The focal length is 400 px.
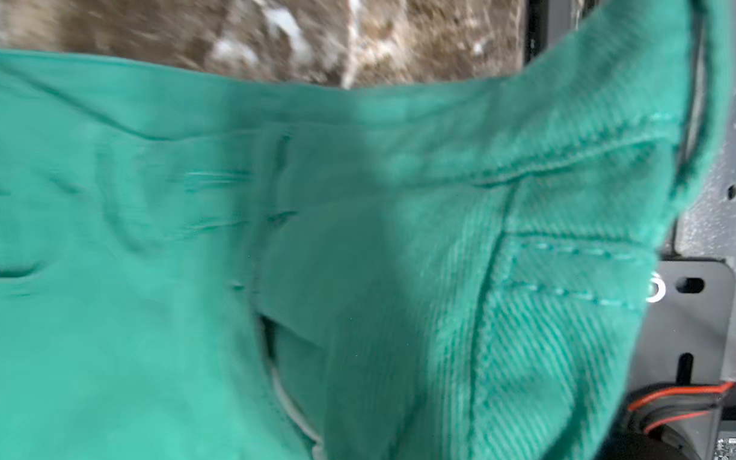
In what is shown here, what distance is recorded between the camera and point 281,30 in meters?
0.183

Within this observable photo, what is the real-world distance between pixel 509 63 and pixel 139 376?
0.214 metres

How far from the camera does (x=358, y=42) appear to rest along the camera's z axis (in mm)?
175

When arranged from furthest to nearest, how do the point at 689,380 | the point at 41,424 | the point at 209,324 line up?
the point at 41,424, the point at 209,324, the point at 689,380

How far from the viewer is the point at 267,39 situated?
0.185 metres

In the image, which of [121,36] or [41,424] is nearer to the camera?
[121,36]

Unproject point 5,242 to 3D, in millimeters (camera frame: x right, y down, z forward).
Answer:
(-167, 8, 218)

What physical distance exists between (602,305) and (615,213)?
0.056 ft

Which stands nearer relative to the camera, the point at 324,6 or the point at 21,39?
the point at 324,6

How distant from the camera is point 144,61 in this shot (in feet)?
0.658

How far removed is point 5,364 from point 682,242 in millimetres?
319

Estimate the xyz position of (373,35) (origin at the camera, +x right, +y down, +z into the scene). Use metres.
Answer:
(0.004, -0.071, 0.173)

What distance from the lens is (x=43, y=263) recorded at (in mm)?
214

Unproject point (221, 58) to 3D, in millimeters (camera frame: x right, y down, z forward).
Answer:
(-59, -66, 191)

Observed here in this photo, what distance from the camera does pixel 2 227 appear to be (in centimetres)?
21.8

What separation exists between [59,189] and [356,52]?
146mm

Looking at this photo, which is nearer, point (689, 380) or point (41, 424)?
point (689, 380)

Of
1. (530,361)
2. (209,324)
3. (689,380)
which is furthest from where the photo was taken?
(209,324)

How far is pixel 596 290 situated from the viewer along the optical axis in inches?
2.75

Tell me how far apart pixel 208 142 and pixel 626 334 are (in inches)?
6.78

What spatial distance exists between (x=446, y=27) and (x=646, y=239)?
12.2cm

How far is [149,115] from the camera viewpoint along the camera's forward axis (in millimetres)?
196

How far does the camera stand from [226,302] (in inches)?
7.41
